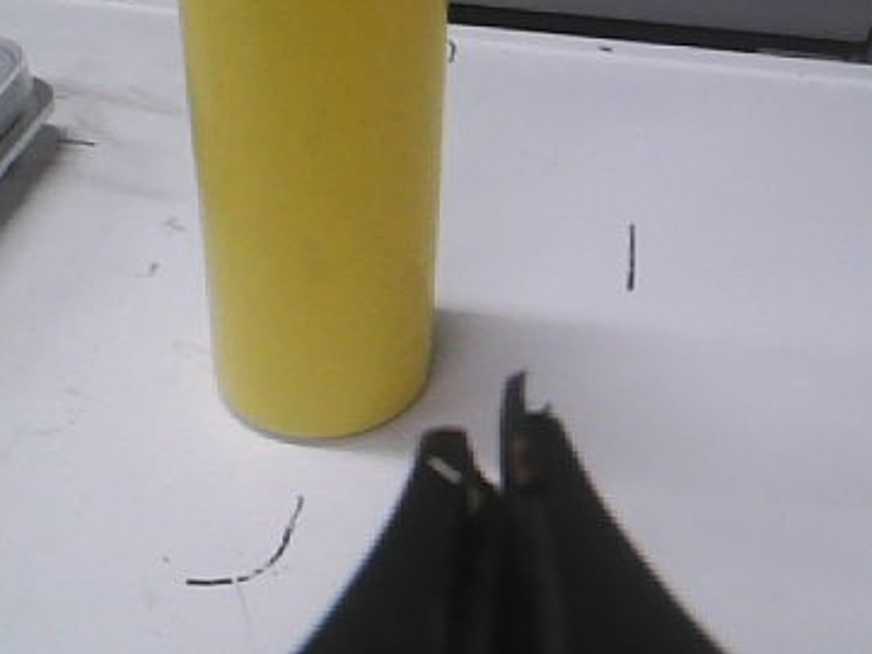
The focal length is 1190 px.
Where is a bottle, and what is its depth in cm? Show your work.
Position in the image: (324, 102)
Edges: (183, 17), (444, 46)
Apparent span = sqrt((444 - 183)**2 + (46 - 17)**2) = 263 px
True span ~ 5.9 cm
Depth = focal length * true span / apparent span = 1190 * 5.9 / 263 = 26.7 cm
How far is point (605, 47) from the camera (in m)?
0.53
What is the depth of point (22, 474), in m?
0.31
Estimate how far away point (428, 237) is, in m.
0.31
